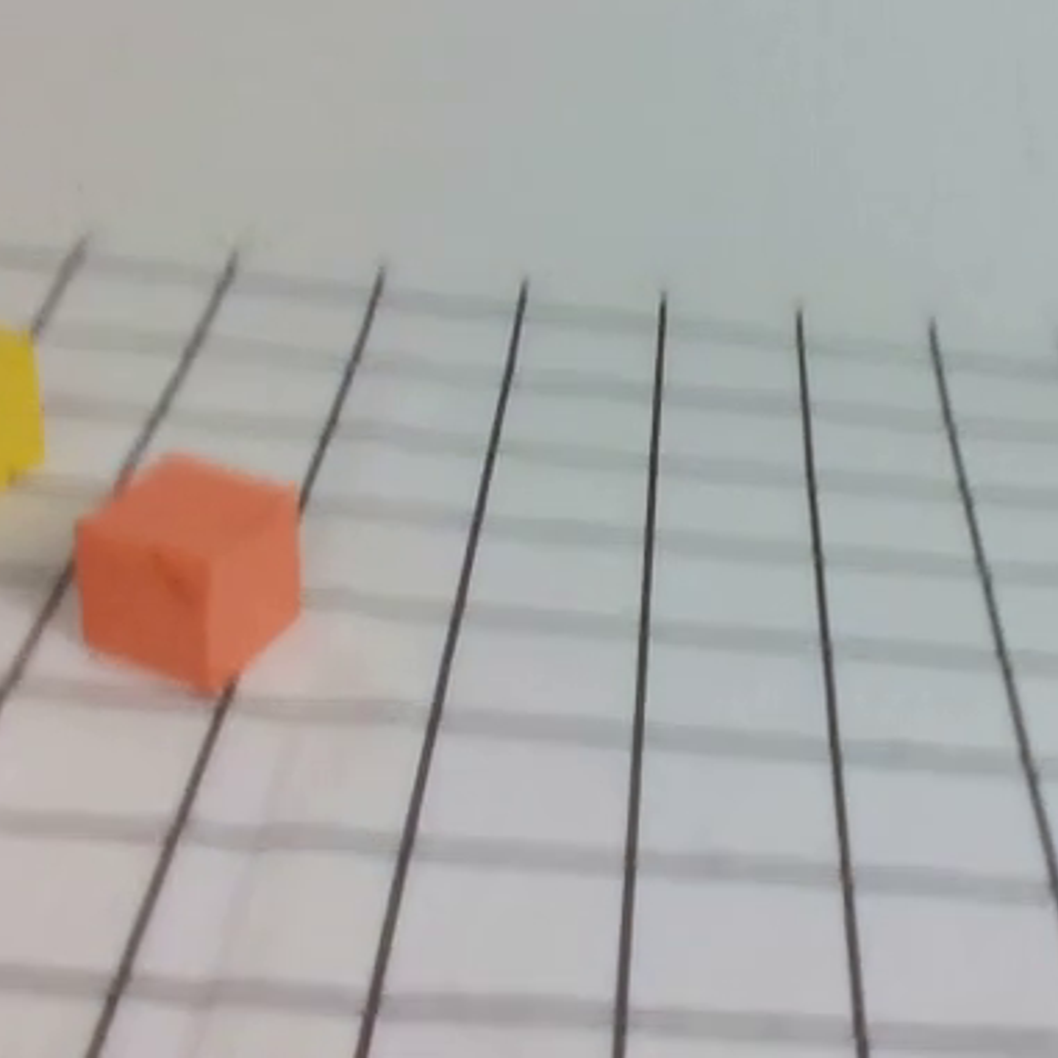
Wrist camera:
**open gripper how much for the orange cube?
A: 1.3 inches
B: 2.0 inches
C: 3.1 inches
D: 4.9 inches**
B

**What's the distance from my viewpoint to the orange cube?
A: 29.2 inches
B: 60.2 inches
C: 14.2 inches
D: 124.2 inches**
C

